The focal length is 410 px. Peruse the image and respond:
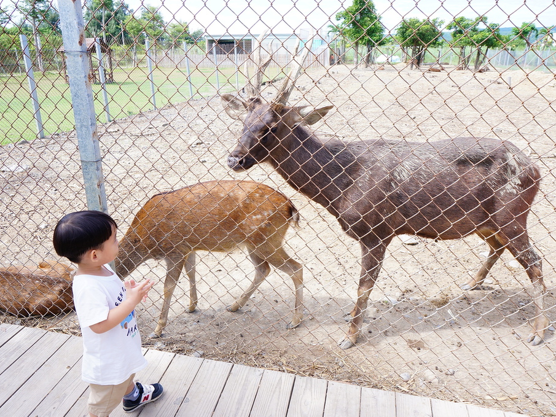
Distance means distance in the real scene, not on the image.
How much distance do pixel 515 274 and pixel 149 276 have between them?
4348 mm

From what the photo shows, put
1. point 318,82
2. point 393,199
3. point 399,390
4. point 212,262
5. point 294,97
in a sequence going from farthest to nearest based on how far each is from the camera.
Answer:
point 294,97 → point 212,262 → point 393,199 → point 399,390 → point 318,82

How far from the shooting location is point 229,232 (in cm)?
399

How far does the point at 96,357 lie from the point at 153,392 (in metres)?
0.65

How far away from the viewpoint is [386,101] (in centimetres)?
1914

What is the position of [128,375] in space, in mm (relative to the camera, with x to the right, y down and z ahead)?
(-806, 901, 2201)

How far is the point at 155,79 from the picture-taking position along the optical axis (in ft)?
63.5

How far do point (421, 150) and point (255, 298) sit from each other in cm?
235

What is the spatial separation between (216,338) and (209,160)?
5.52 meters

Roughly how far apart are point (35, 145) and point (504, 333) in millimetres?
10566

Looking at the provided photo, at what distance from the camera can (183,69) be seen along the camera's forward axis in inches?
793

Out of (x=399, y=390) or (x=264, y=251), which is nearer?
(x=399, y=390)

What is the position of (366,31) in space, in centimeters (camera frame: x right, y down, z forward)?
(44, -88, 205)

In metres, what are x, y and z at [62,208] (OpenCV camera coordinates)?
(-3.39, 0.00, 6.40)

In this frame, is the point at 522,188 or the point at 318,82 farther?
the point at 522,188

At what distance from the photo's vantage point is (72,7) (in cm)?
228

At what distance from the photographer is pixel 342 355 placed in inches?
146

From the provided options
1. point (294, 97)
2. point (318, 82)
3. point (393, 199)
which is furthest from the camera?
point (294, 97)

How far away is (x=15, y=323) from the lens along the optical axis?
3891mm

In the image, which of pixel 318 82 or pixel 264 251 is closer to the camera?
pixel 318 82

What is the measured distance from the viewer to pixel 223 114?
14.0 m

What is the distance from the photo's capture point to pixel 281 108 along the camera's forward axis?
3536mm

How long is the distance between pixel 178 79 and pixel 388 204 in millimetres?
19911
